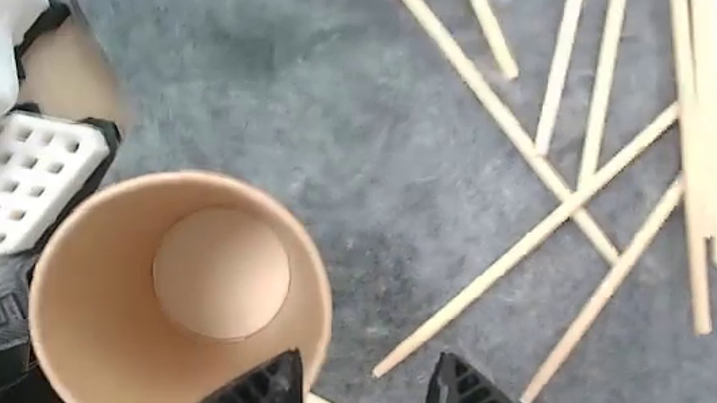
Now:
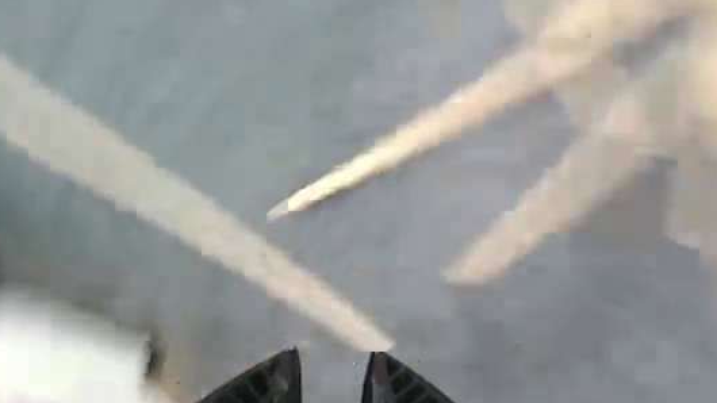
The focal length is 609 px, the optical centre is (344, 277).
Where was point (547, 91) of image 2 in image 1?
[545, 243]
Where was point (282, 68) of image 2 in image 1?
[343, 273]
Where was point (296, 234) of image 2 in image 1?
[380, 399]
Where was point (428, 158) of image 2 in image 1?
[470, 313]
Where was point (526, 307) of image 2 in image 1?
out of view
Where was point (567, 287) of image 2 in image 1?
[612, 391]
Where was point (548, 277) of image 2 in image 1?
[594, 386]
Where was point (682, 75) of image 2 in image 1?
[640, 208]
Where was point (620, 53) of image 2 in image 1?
[589, 204]
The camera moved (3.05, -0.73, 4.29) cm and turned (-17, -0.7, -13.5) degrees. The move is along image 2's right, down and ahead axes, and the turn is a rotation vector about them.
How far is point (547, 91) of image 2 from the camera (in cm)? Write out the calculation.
Same point in image 1: (545, 243)
Lens distortion: small
With the camera's turn undone = (545, 243) rotated by (17, 0.7, 13.5) degrees = (588, 108)
Parallax in x = 588 - 547 = 41 px
Pixels from centre = 588 - 344 = 244 px
Depth = (focal length × move right - pixels from centre × move ahead) / parallax = (609 × 3.05 - 244 × 4.29) / 41 = (1857.45 - 1046.76) / 41 = 810.69 / 41 = 19.8 cm
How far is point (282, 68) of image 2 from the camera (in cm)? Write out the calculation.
Same point in image 1: (343, 273)
Lens distortion: small
With the camera's turn undone = (343, 273) rotated by (17, 0.7, 13.5) degrees = (374, 89)
Parallax in x = 374 - 282 = 92 px
Pixels from centre = 374 - 344 = 30 px
Depth = (focal length × move right - pixels from centre × move ahead) / parallax = (609 × 3.05 - 30 × 4.29) / 92 = (1857.45 - 128.7) / 92 = 1728.75 / 92 = 18.8 cm
